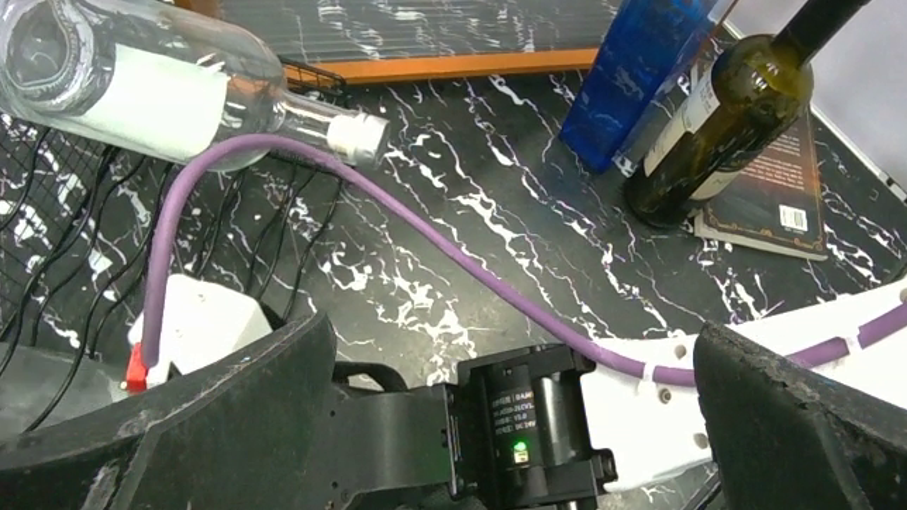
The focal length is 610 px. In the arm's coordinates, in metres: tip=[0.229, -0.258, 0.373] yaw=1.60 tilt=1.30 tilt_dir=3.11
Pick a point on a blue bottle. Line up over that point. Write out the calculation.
Blue bottle: at (651, 34)
Where the gripper would land: (442, 410)
Error right in the picture ≈ 0.147 m
Error up in the picture ≈ 0.290 m
Picture right, in the arm's axes = (cos(yaw), sin(yaw)) = (cos(1.60), sin(1.60)) = (-0.029, 1.000)
Picture up, in the arm's axes = (-sin(yaw), cos(yaw)) = (-1.000, -0.029)
Move = error right × picture right + error up × picture up = 0.147 × (-0.029, 1.000) + 0.290 × (-1.000, -0.029) = (-0.294, 0.139) m
New position = tip + move = (0.229, -0.258) + (-0.294, 0.139) = (-0.065, -0.119) m
Distance to move = √((-0.294)² + 0.139²) = 0.325 m
Lined up already (within 0.02 m)? 0.325 ≥ 0.02, so no
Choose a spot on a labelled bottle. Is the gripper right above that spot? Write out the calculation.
Labelled bottle: at (130, 76)
Where the gripper would land: (442, 410)
Error right in the picture ≈ -0.187 m
Error up in the picture ≈ 0.192 m
Picture right, in the arm's axes = (cos(yaw), sin(yaw)) = (cos(1.60), sin(1.60)) = (-0.029, 1.000)
Picture up, in the arm's axes = (-sin(yaw), cos(yaw)) = (-1.000, -0.029)
Move = error right × picture right + error up × picture up = -0.187 × (-0.029, 1.000) + 0.192 × (-1.000, -0.029) = (-0.187, -0.193) m
New position = tip + move = (0.229, -0.258) + (-0.187, -0.193) = (0.042, -0.451) m
Distance to move = √((-0.187)² + (-0.193)²) = 0.269 m
Lined up (within 0.02 m)? 0.269 ≥ 0.02, so no
